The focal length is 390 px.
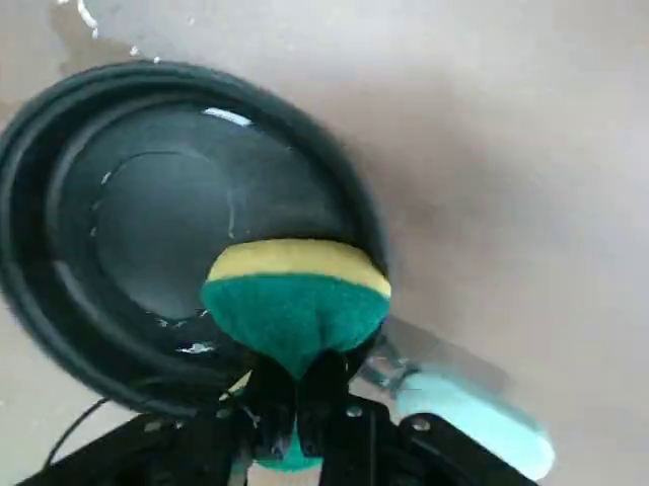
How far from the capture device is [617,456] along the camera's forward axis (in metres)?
0.208

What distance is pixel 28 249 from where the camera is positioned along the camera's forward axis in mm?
168

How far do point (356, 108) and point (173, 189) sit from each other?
0.084m

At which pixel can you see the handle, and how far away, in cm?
[461, 400], 15.4 cm

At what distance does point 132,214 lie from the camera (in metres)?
0.175

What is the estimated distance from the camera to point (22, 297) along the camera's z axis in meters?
0.170

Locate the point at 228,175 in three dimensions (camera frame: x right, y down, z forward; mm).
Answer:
(-41, -30, 164)

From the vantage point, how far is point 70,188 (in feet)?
0.548

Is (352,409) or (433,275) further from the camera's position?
(433,275)

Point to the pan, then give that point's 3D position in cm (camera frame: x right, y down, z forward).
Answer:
[167, 224], at (-7.2, -1.0, 17.5)

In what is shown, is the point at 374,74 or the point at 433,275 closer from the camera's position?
the point at 374,74

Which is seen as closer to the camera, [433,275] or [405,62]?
[405,62]

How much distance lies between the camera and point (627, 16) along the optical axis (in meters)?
0.131

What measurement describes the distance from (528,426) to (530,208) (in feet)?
0.285

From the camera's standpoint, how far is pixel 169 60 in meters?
0.150

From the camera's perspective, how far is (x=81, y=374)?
0.184m

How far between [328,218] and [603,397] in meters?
0.165

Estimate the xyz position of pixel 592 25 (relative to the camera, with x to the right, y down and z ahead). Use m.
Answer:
(0.091, -0.076, 0.133)

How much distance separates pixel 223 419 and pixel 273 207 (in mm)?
91
